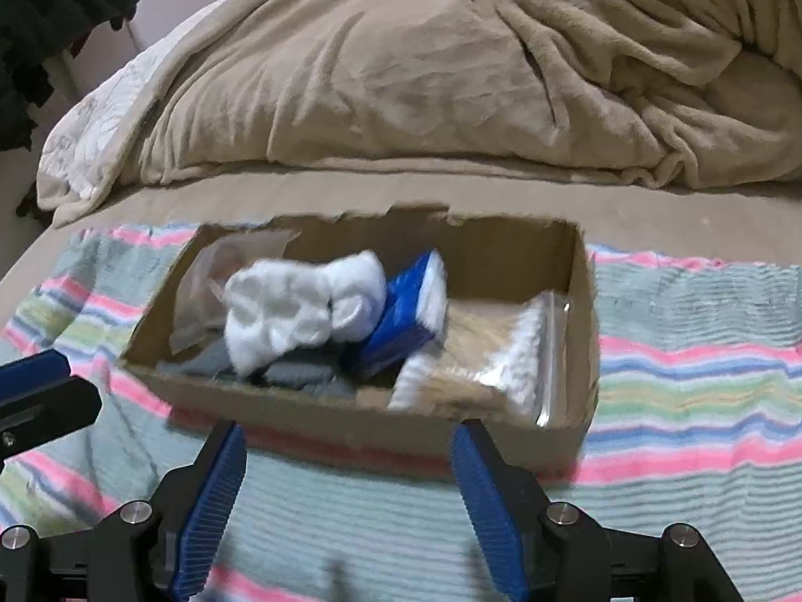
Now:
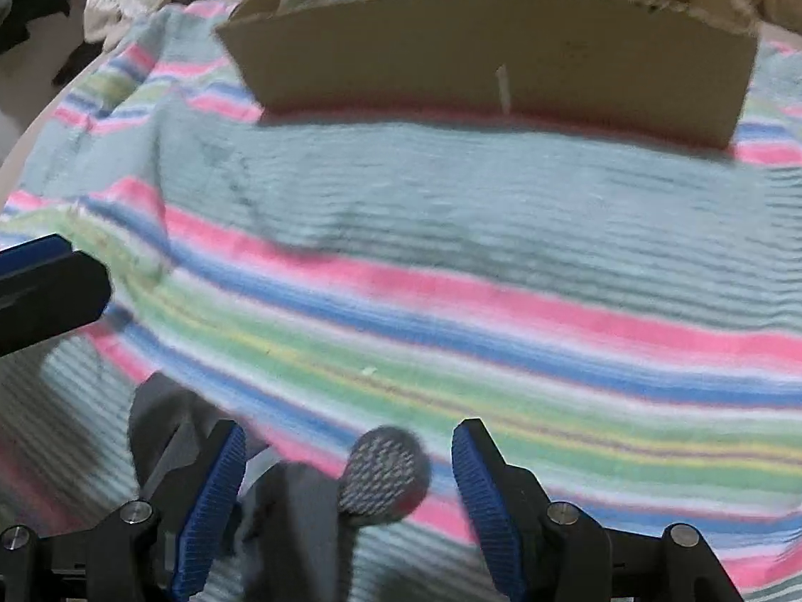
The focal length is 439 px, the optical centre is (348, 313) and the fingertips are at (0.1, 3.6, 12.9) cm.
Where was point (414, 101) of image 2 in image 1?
[285, 433]
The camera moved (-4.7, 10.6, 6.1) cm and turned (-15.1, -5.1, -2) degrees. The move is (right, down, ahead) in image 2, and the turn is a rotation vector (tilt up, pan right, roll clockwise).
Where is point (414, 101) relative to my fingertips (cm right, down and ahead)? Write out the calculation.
Same point in image 1: (285, 433)
Lens distortion: too large to triangulate
Depth by eye ≈ 19.3 cm
Right of the camera ≈ 3.2 cm
Down from the camera ≈ -10.2 cm
From the fingertips = (right, down, depth) - fingertips = (3.2, -10.2, 19.3) - (0.1, 3.6, 12.9) = (3.1, -13.8, 6.4) cm
Is that point where the fingertips would close? no
